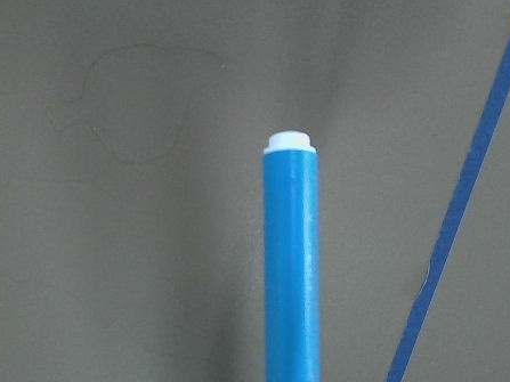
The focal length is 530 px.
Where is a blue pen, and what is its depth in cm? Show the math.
Pixel: (290, 157)
Edge pixels: (266, 311), (317, 311)
Size in the image = 317 − 266 = 51 px
True size ≈ 1.5 cm
Depth = focal length × true size / size in the image = 530 × 1.5 / 51 = 15.6 cm
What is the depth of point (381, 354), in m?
0.348
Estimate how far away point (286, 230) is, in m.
0.155
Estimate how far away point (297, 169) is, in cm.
15.5
